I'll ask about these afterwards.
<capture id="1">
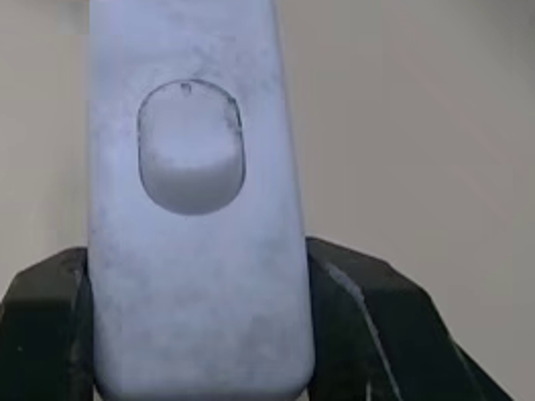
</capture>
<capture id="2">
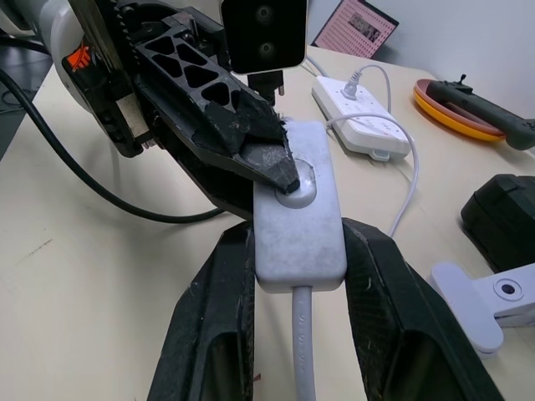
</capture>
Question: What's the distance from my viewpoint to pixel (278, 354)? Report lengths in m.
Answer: 0.194 m.

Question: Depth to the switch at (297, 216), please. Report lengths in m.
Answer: 0.090 m.

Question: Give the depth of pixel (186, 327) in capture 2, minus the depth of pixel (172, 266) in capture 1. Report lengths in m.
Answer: -0.023 m.

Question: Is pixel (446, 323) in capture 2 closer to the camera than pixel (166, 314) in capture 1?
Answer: Yes.

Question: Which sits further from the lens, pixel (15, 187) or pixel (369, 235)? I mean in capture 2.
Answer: Pixel (15, 187).

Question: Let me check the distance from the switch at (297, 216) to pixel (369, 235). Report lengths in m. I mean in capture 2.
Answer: 0.020 m.

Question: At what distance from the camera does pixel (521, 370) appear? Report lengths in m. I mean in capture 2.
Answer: 0.237 m.

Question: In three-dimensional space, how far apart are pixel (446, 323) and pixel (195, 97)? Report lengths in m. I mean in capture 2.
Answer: 0.082 m.

